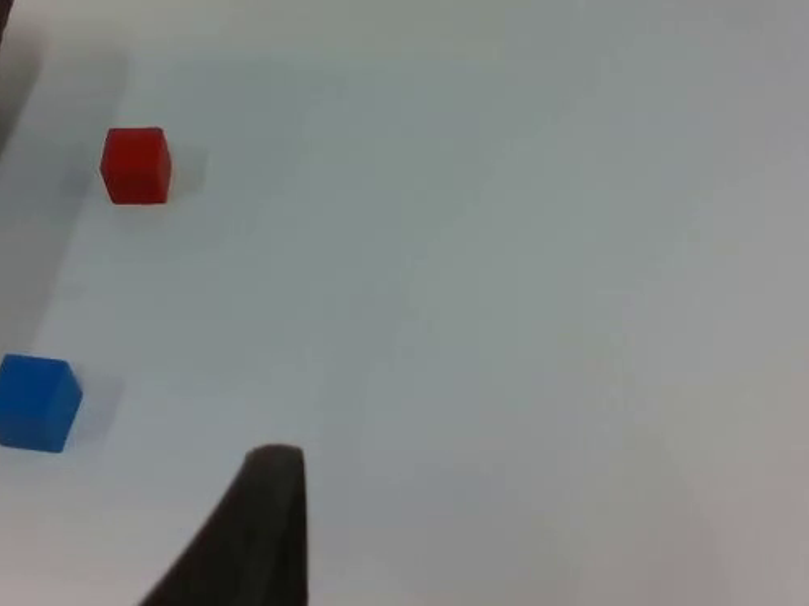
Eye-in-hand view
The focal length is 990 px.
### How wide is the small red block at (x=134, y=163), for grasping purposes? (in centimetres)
~3.6 centimetres

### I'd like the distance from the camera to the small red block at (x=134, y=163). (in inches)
~19.8 inches

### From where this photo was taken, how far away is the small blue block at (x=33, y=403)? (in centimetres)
~41.4 centimetres

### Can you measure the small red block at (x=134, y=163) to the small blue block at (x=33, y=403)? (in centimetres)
~14.1 centimetres

